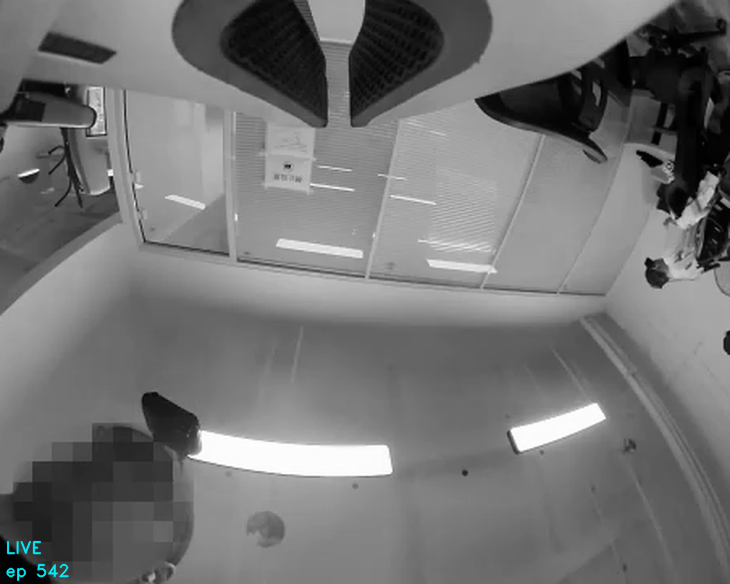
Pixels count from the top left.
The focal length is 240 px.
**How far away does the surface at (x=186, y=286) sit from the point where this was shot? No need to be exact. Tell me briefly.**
I'd estimate 1.9 metres.

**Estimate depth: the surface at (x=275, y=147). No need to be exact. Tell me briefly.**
It's about 1.3 metres away.

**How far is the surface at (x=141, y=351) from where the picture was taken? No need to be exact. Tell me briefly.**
It's roughly 2.0 metres from the lens.

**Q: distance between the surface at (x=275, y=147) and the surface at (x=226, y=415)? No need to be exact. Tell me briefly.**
2.3 metres or so.

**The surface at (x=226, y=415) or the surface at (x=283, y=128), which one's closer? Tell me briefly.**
The surface at (x=283, y=128) is the nearer one.

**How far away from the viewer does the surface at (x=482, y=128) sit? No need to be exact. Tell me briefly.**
Roughly 1.3 metres from the viewpoint.

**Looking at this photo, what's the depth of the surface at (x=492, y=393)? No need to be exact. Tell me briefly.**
Around 2.8 metres.

